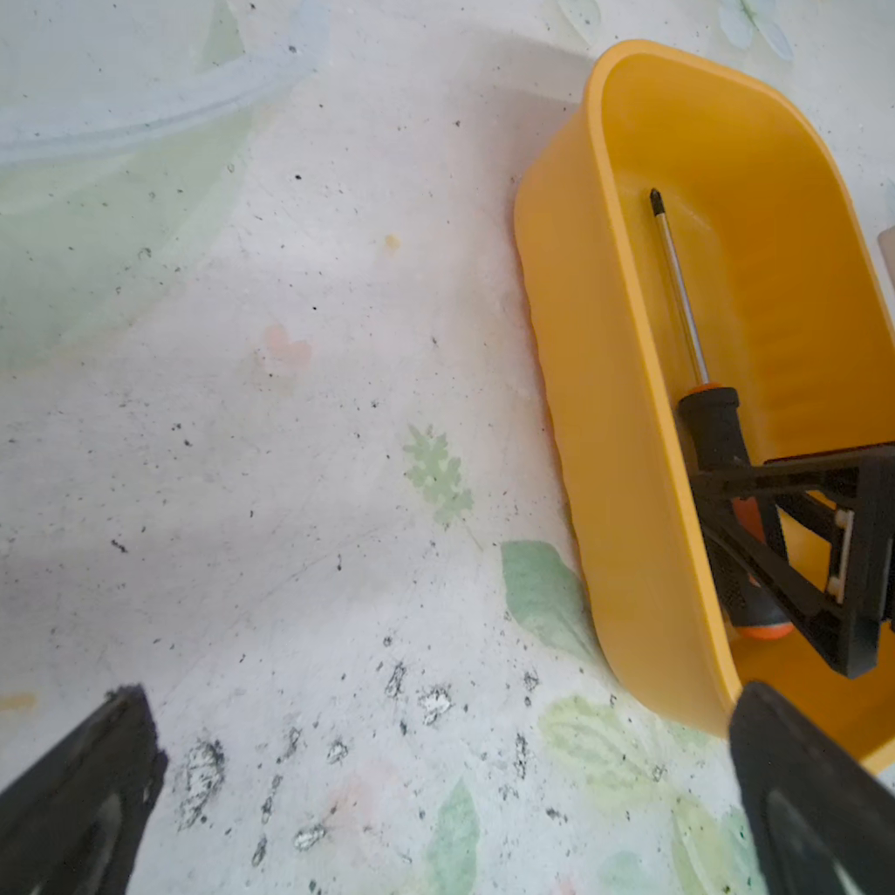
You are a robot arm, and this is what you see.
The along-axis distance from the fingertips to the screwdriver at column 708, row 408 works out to 167 millimetres.
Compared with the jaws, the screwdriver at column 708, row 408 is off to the right.
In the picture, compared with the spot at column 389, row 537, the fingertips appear lower.
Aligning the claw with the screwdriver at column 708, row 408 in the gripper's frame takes 112 millimetres right and 35 millimetres down.
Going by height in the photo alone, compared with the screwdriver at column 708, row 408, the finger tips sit lower.
